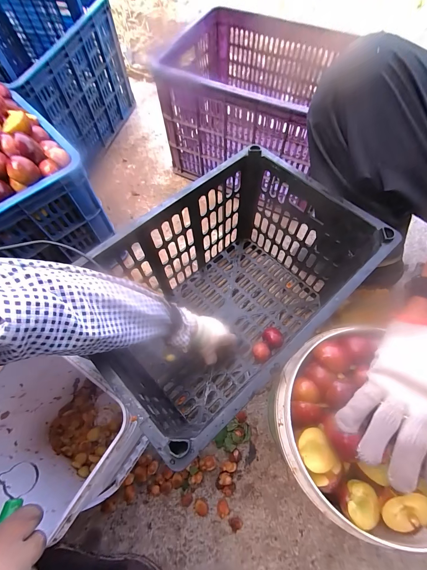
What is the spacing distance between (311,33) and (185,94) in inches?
16.45

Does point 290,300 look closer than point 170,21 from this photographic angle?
Yes

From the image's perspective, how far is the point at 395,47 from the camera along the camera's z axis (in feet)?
1.197

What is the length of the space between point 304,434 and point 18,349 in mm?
337

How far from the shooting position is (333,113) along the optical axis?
0.427 metres

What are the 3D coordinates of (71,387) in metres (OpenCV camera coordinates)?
(-0.318, 0.233, 0.534)

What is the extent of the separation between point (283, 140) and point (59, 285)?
2.055ft

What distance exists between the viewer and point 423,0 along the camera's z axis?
1.694m

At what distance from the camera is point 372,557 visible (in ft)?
1.409

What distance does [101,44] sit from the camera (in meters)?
0.869

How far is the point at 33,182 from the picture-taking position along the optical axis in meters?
0.463

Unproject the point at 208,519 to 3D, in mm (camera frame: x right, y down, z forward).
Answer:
(-11, 471, 458)

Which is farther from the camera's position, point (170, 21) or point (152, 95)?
point (170, 21)

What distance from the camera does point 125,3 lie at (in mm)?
1571

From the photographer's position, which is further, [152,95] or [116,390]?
[152,95]

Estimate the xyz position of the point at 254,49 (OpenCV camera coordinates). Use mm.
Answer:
(128, -731, 846)

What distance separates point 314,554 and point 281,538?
6.6 cm

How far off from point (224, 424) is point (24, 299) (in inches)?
18.81

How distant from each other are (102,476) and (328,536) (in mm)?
453

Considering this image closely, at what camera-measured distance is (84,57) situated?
2.647 ft

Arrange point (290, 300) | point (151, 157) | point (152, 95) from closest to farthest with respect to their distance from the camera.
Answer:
point (290, 300), point (151, 157), point (152, 95)

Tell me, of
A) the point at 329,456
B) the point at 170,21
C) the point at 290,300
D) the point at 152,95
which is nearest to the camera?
the point at 329,456

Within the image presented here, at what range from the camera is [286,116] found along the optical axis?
598 mm
